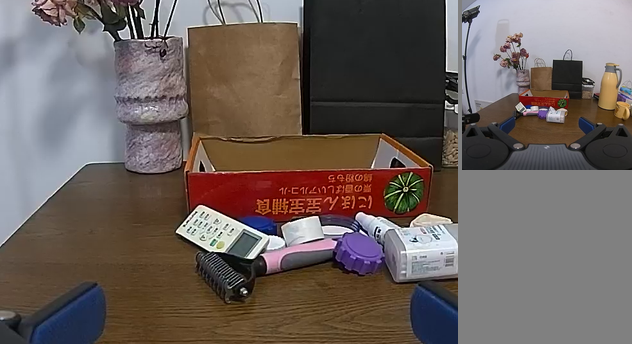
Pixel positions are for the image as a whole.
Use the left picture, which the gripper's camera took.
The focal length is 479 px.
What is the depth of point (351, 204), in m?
0.628
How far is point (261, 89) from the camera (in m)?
0.868
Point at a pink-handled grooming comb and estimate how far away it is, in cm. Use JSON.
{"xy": [262, 262], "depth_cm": 48.2}
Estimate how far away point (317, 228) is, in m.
0.525
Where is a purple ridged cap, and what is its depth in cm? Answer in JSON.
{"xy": [357, 252], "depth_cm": 48.5}
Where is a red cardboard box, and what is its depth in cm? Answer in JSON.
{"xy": [308, 182], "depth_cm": 61.5}
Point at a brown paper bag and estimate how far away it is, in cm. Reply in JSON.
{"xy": [244, 79], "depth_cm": 86.8}
